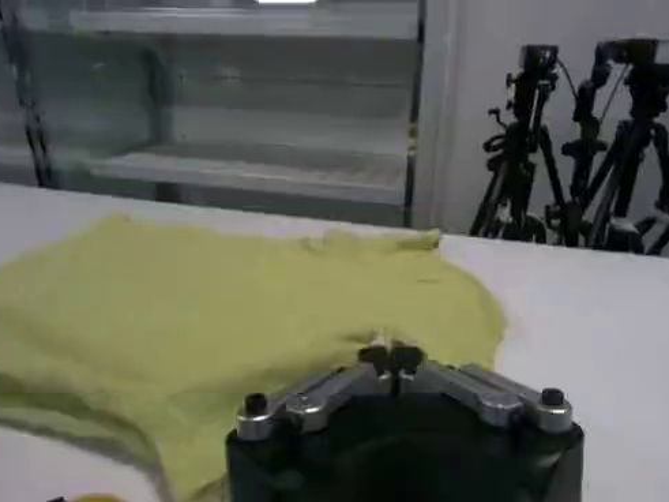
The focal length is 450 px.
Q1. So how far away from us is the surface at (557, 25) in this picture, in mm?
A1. 1295 mm, roughly.

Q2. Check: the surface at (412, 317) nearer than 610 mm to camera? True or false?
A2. true

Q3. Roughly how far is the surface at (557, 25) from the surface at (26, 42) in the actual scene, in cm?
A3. It's about 140.6 cm.

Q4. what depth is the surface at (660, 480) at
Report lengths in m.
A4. Its depth is about 0.231 m.

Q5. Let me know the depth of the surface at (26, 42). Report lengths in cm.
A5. 112.7 cm or so.

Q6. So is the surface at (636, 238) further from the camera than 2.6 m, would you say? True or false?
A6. false

